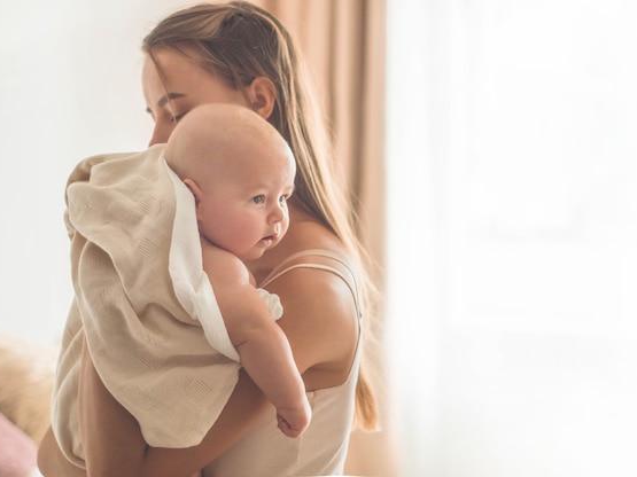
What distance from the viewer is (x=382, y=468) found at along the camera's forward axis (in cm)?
285

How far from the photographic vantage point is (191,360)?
3.16 ft

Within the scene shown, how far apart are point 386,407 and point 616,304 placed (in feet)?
2.66

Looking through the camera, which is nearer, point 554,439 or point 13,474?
point 13,474

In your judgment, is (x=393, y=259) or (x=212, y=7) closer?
(x=212, y=7)

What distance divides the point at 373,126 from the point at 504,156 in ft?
1.43

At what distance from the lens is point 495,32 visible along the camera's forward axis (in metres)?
2.74

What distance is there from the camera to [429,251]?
285 cm

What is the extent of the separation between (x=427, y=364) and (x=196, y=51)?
1.83 meters

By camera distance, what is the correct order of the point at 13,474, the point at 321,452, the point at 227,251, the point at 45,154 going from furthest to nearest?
the point at 45,154 > the point at 13,474 > the point at 321,452 > the point at 227,251

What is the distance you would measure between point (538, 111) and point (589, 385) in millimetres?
853

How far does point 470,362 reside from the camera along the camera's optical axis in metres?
2.79

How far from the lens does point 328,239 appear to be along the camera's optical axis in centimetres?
122

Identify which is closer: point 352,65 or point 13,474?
point 13,474

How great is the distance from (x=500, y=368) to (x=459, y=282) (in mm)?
302

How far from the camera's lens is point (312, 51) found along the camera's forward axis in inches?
113

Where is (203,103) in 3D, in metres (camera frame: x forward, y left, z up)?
(1.23, 0.16, 0.19)

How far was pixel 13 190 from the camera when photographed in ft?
7.99

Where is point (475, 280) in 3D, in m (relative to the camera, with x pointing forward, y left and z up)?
(2.79, -0.51, -0.13)

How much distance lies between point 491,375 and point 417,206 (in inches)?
23.4

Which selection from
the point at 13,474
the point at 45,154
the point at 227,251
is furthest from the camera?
the point at 45,154

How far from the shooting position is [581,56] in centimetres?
263

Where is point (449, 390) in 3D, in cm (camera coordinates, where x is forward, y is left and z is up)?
(282, -43, -49)
